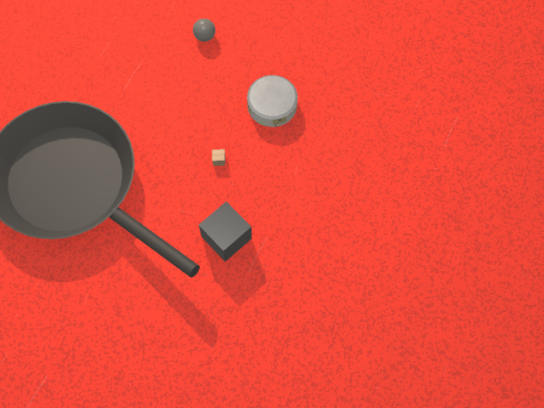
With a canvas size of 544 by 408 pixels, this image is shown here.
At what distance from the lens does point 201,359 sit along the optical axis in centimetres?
109.5

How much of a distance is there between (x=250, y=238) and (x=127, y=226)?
192 mm

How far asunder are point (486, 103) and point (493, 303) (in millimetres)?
355

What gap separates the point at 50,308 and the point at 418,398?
573 mm

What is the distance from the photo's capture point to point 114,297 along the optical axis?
1129mm

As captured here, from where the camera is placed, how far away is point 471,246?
1.166 metres

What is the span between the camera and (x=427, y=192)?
3.934ft

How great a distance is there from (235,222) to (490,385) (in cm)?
45.1

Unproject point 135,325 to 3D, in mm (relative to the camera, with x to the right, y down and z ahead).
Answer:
(-208, 185, 1114)

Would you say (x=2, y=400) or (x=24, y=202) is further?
(x=24, y=202)

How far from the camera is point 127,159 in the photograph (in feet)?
3.881

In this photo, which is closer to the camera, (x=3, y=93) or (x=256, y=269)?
(x=256, y=269)

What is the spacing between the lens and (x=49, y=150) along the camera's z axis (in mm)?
1214

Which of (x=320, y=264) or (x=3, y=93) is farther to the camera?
(x=3, y=93)

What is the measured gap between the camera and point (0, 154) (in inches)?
46.65

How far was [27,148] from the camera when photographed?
121.6cm

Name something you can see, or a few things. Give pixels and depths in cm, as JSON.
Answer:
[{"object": "can", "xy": [272, 100], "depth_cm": 121.9}, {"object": "ball", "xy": [204, 30], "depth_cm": 126.7}]

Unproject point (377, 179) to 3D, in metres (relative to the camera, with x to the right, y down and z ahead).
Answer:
(0.175, -0.040, 1.207)
